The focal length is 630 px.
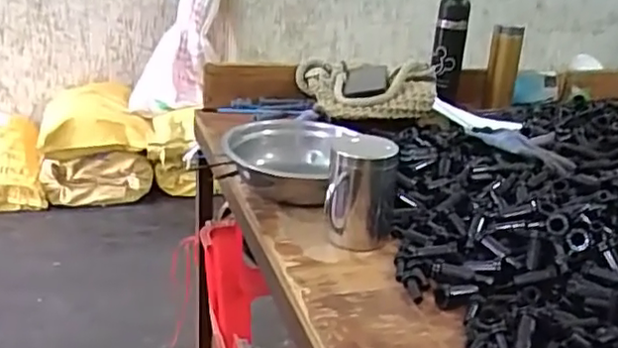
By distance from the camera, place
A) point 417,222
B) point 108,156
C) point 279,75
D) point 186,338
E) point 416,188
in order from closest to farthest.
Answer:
point 417,222 < point 416,188 < point 279,75 < point 186,338 < point 108,156

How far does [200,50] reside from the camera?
2403 millimetres

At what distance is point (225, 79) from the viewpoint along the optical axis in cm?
116.9

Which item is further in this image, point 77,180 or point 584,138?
point 77,180

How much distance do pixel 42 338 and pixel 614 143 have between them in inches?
57.16

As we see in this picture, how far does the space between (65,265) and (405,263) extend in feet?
4.919

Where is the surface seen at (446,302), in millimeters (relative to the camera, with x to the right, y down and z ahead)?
(139, 130, 631)

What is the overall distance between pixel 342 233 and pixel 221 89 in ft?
1.731

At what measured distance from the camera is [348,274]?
683mm

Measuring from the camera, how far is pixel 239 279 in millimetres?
1232

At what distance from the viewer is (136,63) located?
105.75 inches

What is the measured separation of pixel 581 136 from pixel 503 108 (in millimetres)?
283

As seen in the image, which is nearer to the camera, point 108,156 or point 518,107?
point 518,107

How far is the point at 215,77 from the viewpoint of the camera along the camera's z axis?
115.5 cm

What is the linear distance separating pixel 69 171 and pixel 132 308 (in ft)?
2.386

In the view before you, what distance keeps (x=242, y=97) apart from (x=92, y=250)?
39.25 inches

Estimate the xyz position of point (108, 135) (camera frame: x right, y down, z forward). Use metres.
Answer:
(-0.703, -0.136, 2.246)

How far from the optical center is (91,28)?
249.3 cm

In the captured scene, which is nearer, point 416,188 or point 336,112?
point 416,188

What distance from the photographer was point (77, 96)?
246.2cm

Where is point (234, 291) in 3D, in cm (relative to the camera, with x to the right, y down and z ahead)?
(-14.6, 23.1, 124.0)

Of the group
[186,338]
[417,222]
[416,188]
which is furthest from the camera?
[186,338]

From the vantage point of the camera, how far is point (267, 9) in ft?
8.727
